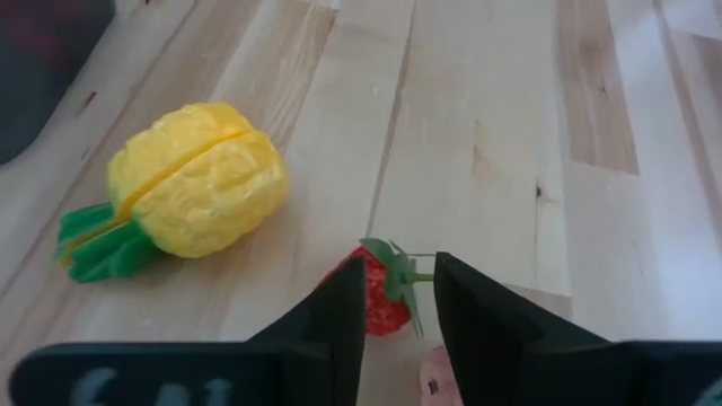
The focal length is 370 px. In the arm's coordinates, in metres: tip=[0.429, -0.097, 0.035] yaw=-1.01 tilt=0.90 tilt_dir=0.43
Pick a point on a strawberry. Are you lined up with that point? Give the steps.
Strawberry: pixel (392, 275)
Where the gripper would land if it went straight down: (396, 273)
Error right in the image ≈ -0.001 m
Error up in the image ≈ -0.002 m
Image right, in the arm's axes = (cos(yaw), sin(yaw)) = (cos(-1.01), sin(-1.01)) = (0.532, -0.847)
Image up, in the arm's axes = (-sin(yaw), cos(yaw)) = (0.847, 0.532)
Move = error right × image right + error up × image up = -0.001 × (0.532, -0.847) + (-0.002) × (0.847, 0.532) = (-0.002, 0.000) m
Goal = tip + move = (0.429, -0.097) + (-0.002, 0.000) = (0.427, -0.097) m
Length of the move = √((-0.002)² + 0.000²) = 0.002 m
Lined up (within 0.02 m)? 0.002 < 0.02, so yes
